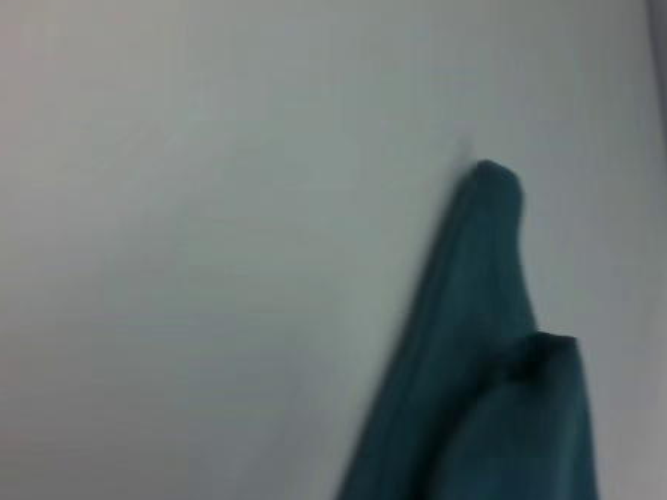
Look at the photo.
sensor-to-point column 279, row 332 distance (centimeters) = 18.4
sensor-to-point column 0, row 339 distance (centimeters) = 11.5
sensor-to-point column 267, row 488 distance (centimeters) = 17.2
sensor-to-point column 36, row 466 distance (centimeters) = 11.8
sensor-to-point column 547, row 323 distance (centimeters) = 39.6
sensor-to-point column 53, row 161 distance (centimeters) = 12.8
point column 547, row 323 ↔ point column 267, row 488 distance (centimeters) = 24.7
point column 506, row 57 to point column 0, row 339 straight line (centimeters) = 30.4
